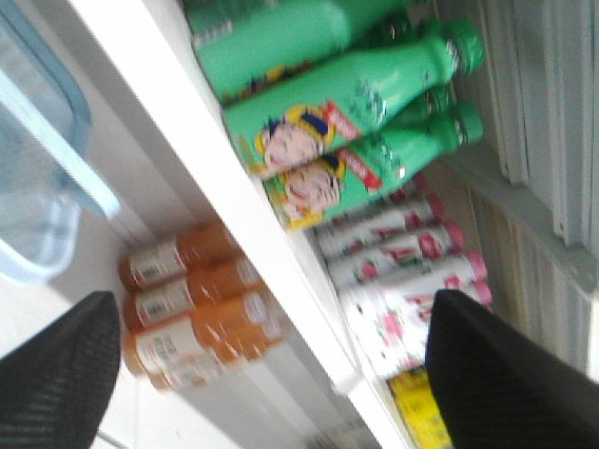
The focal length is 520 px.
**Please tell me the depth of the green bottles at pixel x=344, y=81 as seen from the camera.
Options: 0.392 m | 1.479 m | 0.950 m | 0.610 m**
0.392 m

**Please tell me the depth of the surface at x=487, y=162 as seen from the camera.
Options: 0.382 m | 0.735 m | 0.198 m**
0.735 m

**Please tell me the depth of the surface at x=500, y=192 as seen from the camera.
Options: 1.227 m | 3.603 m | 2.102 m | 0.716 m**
0.716 m

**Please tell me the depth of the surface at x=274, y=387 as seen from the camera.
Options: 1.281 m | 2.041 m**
1.281 m

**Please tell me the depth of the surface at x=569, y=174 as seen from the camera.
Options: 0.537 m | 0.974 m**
0.537 m

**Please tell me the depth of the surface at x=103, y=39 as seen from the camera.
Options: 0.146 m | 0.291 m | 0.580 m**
0.291 m

